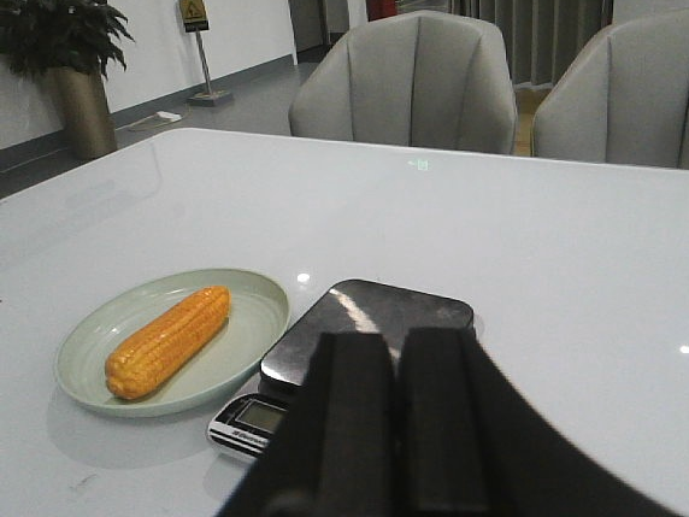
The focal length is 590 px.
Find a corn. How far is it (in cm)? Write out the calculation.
Pixel: (157, 351)
Opposite edges: (110, 390), (229, 290)
Size in the image = √((229 - 110)² + (390 - 290)²) = 155 px
True size ≈ 13.2 cm
Distance from the camera = focal length · true size / size in the image = 590 · 13.2 / 155 = 50.2 cm
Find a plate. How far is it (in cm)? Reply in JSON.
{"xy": [258, 321], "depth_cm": 55.9}
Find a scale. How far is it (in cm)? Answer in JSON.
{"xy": [357, 305], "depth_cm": 51.8}
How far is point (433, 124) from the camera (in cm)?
125.9
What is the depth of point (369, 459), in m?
0.075
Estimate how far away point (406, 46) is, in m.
1.272
